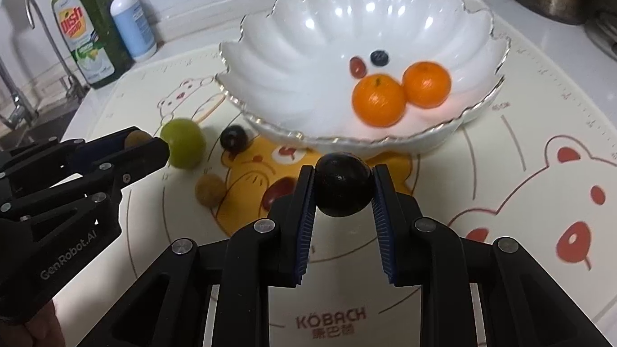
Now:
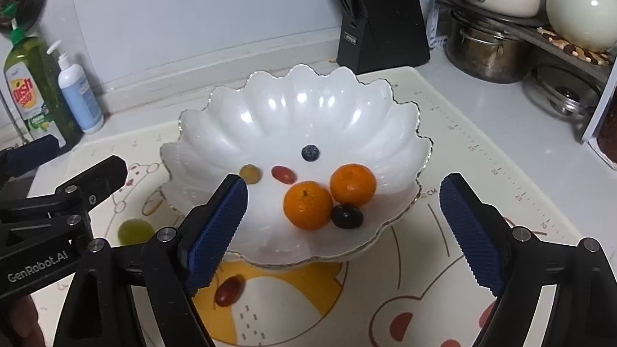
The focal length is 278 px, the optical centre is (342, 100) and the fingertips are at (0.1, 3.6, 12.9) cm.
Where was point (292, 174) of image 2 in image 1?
[363, 68]
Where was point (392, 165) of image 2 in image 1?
[466, 69]
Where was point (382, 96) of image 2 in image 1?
[454, 6]
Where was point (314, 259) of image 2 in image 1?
[388, 139]
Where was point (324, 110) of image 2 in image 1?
[393, 18]
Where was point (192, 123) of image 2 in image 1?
[254, 26]
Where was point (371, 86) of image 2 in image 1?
out of view
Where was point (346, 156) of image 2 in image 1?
[419, 58]
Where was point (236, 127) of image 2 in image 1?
[300, 33]
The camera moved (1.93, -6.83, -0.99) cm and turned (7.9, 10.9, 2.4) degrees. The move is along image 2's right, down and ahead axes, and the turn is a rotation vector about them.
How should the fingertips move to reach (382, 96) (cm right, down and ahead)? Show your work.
Match in image 1: (454, 6)
Lens distortion: too large to triangulate
Estimated depth ≈ 34.8 cm
Right of the camera = (x − centre x) × depth / focal length = (382 − 342) × 34.8 / 278 = 5.0 cm
Down from the camera = (y − centre y) × depth / focal length = (96 − 100) × 34.8 / 278 = -0.5 cm
Offset = (right, down, depth) − fingertips = (5.0, -0.5, 34.8) − (0.1, 3.6, 12.9) = (4.9, -4.1, 21.9) cm
Between the fingers? no
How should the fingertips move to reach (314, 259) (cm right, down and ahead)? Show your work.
Match in image 1: (388, 139)
Lens distortion: too large to triangulate
Estimated depth ≈ 17.7 cm
Right of the camera ≈ -2.1 cm
Down from the camera ≈ 11.5 cm
Offset = (right, down, depth) − fingertips = (-2.1, 11.5, 17.7) − (0.1, 3.6, 12.9) = (-2.2, 7.9, 4.8) cm
Between the fingers? no
